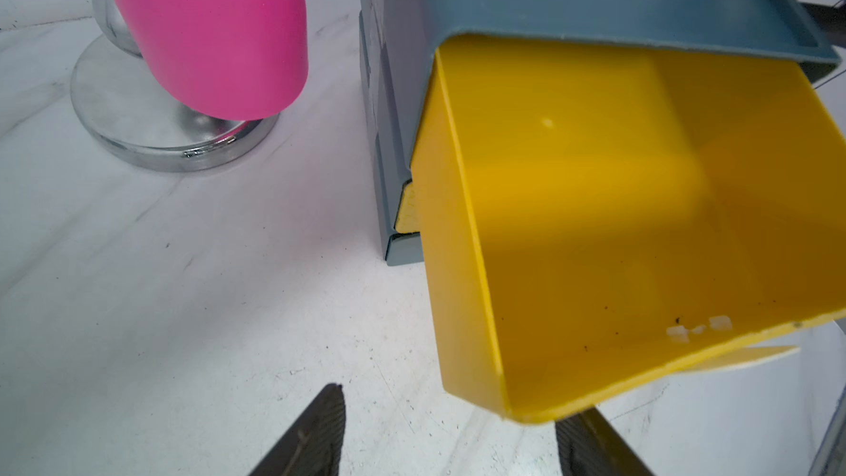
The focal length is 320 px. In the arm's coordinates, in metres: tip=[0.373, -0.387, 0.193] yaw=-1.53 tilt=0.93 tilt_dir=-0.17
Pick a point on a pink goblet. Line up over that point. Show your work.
Pink goblet: pixel (207, 19)
Where the gripper would land: (378, 378)
Error right in the picture: about -0.096 m
Error up in the picture: about 0.128 m
Picture right, in the arm's axes = (cos(yaw), sin(yaw)) = (cos(-1.53), sin(-1.53)) = (0.041, -0.999)
Picture up, in the arm's axes = (-sin(yaw), cos(yaw)) = (0.999, 0.041)
Move = error right * picture right + error up * picture up = -0.096 * (0.041, -0.999) + 0.128 * (0.999, 0.041) = (0.124, 0.101) m
New position = tip + move = (0.373, -0.387) + (0.124, 0.101) = (0.497, -0.286) m
Distance to move = sqrt(0.124^2 + 0.101^2) = 0.160 m
Lined up already (within 0.02 m)? 0.160 >= 0.02, so no
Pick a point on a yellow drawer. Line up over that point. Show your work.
Yellow drawer: pixel (611, 222)
Where the gripper would land: (378, 378)
Error right in the picture: about 0.102 m
Error up in the picture: about 0.072 m
Picture right, in the arm's axes = (cos(yaw), sin(yaw)) = (cos(-1.53), sin(-1.53)) = (0.041, -0.999)
Picture up, in the arm's axes = (-sin(yaw), cos(yaw)) = (0.999, 0.041)
Move = error right * picture right + error up * picture up = 0.102 * (0.041, -0.999) + 0.072 * (0.999, 0.041) = (0.076, -0.099) m
New position = tip + move = (0.373, -0.387) + (0.076, -0.099) = (0.449, -0.486) m
Distance to move = sqrt(0.076^2 + (-0.099)^2) = 0.125 m
Lined up already (within 0.02 m)? 0.125 >= 0.02, so no
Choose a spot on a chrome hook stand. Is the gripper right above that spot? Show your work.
Chrome hook stand: pixel (167, 123)
Where the gripper would land: (378, 378)
Error right in the picture: about -0.181 m
Error up in the picture: about 0.173 m
Picture right, in the arm's axes = (cos(yaw), sin(yaw)) = (cos(-1.53), sin(-1.53)) = (0.041, -0.999)
Picture up, in the arm's axes = (-sin(yaw), cos(yaw)) = (0.999, 0.041)
Move = error right * picture right + error up * picture up = -0.181 * (0.041, -0.999) + 0.173 * (0.999, 0.041) = (0.165, 0.188) m
New position = tip + move = (0.373, -0.387) + (0.165, 0.188) = (0.538, -0.199) m
Distance to move = sqrt(0.165^2 + 0.188^2) = 0.250 m
Lined up (within 0.02 m)? 0.250 >= 0.02, so no
